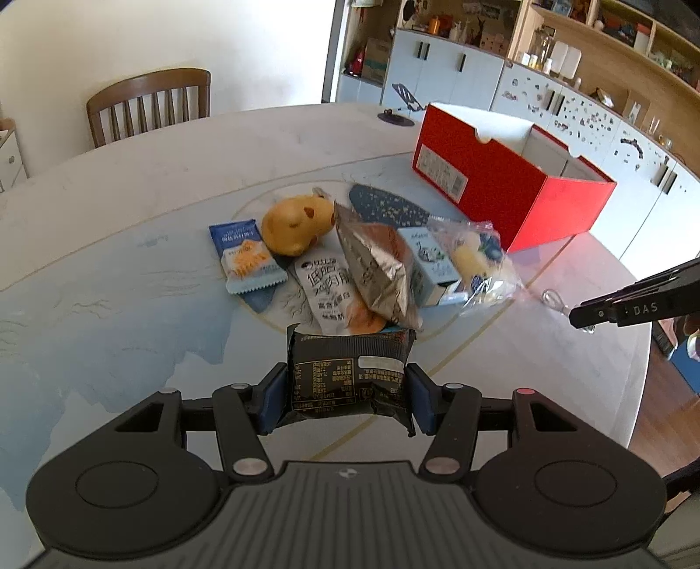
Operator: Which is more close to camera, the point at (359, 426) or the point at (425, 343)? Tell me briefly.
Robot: The point at (359, 426), I think.
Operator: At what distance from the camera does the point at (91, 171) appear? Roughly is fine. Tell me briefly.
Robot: Roughly 36 centimeters from the viewpoint.
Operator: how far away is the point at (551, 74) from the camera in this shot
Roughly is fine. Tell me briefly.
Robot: Depth: 148 centimeters.
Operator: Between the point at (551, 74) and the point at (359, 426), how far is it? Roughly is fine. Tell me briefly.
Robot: I get 239 centimeters.
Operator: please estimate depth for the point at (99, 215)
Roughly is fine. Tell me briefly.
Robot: Its depth is about 30 centimeters.
